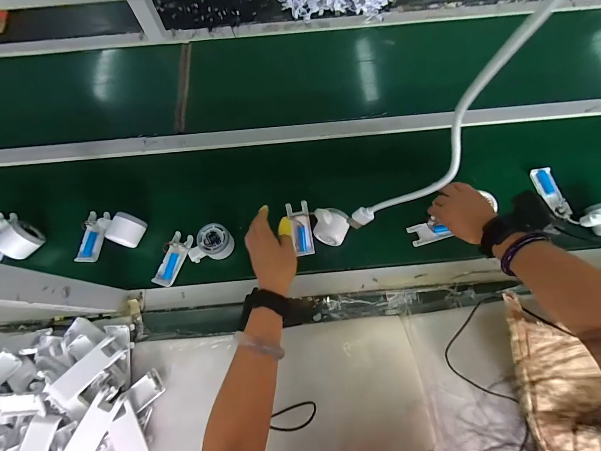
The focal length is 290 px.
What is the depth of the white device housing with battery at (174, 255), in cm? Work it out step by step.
Edges: (180, 232), (156, 284)
True span ≈ 11.1 cm
Apparent span = √((180 - 156)² + (284 - 232)²) = 57 px
Depth = focal length · true span / apparent span = 290 · 11.1 / 57 = 56.5 cm
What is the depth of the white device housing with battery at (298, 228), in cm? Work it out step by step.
Edges: (301, 200), (312, 254)
True span ≈ 10.3 cm
Apparent span = √((312 - 301)² + (254 - 200)²) = 55 px
Depth = focal length · true span / apparent span = 290 · 10.3 / 55 = 54.3 cm
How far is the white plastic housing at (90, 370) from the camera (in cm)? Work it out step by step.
Edges: (54, 399), (117, 344)
True span ≈ 12.9 cm
Apparent span = √((117 - 54)² + (399 - 344)²) = 84 px
Depth = focal length · true span / apparent span = 290 · 12.9 / 84 = 44.5 cm
